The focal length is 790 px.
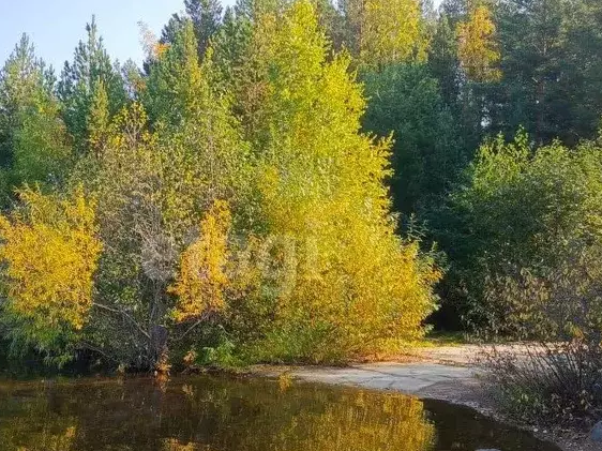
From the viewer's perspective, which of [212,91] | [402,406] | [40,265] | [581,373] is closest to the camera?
[581,373]

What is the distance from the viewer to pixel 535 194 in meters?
36.4

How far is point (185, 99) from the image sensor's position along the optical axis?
116 ft

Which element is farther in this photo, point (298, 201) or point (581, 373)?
point (298, 201)

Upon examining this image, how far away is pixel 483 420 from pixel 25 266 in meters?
14.4

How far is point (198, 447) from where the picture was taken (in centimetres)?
1486

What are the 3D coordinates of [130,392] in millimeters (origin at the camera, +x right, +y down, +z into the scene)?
(-4702, 4599, 21409)

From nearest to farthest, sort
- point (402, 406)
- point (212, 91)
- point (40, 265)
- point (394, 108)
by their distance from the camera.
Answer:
point (402, 406) < point (40, 265) < point (212, 91) < point (394, 108)

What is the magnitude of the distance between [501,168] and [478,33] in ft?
58.5

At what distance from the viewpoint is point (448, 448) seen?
15431mm

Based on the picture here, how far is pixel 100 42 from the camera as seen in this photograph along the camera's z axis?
4527 cm

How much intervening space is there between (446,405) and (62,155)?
25.8 metres

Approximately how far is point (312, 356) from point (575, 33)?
24.8 m

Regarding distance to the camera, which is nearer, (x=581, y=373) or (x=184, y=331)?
(x=581, y=373)

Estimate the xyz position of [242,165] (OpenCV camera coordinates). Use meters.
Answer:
(-1.99, -2.02, 26.89)

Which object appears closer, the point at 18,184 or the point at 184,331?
the point at 184,331

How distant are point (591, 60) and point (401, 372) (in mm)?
23607

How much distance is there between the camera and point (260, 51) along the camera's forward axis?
38.3 metres

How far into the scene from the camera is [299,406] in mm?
19767

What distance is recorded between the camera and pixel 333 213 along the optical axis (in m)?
26.5

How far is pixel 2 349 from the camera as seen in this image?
33515mm

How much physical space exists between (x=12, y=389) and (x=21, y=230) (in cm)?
547

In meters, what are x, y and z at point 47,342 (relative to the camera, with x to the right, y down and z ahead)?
(-8.41, 3.87, 25.68)
